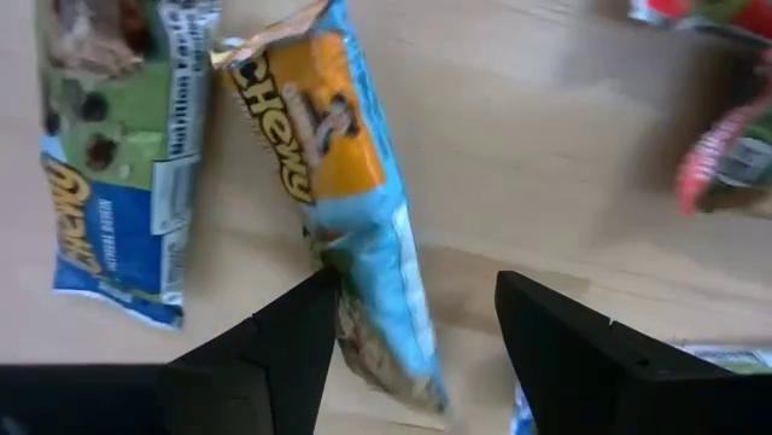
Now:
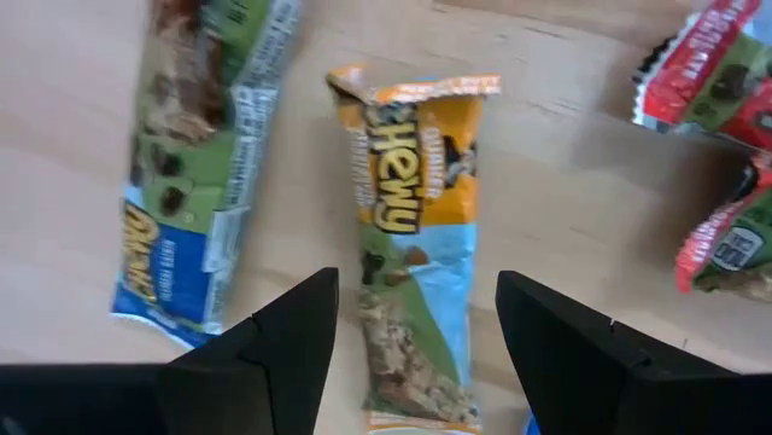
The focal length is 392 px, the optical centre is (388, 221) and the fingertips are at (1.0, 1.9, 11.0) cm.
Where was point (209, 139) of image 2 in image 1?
[136, 72]
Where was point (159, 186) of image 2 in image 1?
[82, 134]
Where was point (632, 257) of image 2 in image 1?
[627, 183]
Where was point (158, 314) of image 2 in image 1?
[109, 288]
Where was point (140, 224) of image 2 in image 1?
[67, 182]
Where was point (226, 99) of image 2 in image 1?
[151, 19]
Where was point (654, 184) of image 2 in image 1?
[652, 96]
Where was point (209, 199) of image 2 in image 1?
[146, 148]
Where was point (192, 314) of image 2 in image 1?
[146, 285]
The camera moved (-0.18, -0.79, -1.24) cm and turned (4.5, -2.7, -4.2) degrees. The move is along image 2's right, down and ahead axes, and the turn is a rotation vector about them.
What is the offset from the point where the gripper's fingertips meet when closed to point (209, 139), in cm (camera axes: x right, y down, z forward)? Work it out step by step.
Same point in image 1: (136, 72)
Lens distortion: small
Corrected for the turn = (136, 72) rotated by (-4.5, 2.7, 4.2) degrees = (177, 94)
Disparity in y = 94 - 139 = -45 px
Pixels from centre = 94 - 221 = -127 px
Depth = (focal length * move down - pixels from centre * move ahead) / disparity = (392 * (-0.79) - (-127) * (-1.24)) / (-45) = (-309.68 - 157.48) / (-45) = -467.16 / (-45) = 10.4 cm
Right of the camera = (x - centre x) * depth / focal length = (209 - 388) * 10.4 / 392 = -4.7 cm
Down from the camera = (y - centre y) * depth / focal length = (139 - 221) * 10.4 / 392 = -2.2 cm
Offset = (right, down, depth) - fingertips = (-4.7, -2.2, 10.4) - (1.0, 1.9, 11.0) = (-5.7, -4.1, -0.6) cm
Between the fingers? no
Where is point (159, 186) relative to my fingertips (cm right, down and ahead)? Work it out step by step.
Same point in image 1: (82, 134)
Lens distortion: small
Corrected for the turn = (82, 134) rotated by (-4.5, 2.7, 4.2) degrees = (121, 148)
Disparity in x = 121 - 159 = -38 px
Pixels from centre = 121 - 388 = -267 px
Depth = (focal length * move right - pixels from centre * move ahead) / disparity = (392 * (-0.18) - (-267) * (-1.24)) / (-38) = (-70.56 - 331.08) / (-38) = -401.64 / (-38) = 10.6 cm
Right of the camera = (x - centre x) * depth / focal length = (159 - 388) * 10.6 / 392 = -6.2 cm
Down from the camera = (y - centre y) * depth / focal length = (186 - 221) * 10.6 / 392 = -0.9 cm
Offset = (right, down, depth) - fingertips = (-6.2, -0.9, 10.6) - (1.0, 1.9, 11.0) = (-7.2, -2.8, -0.4) cm
Between the fingers? no
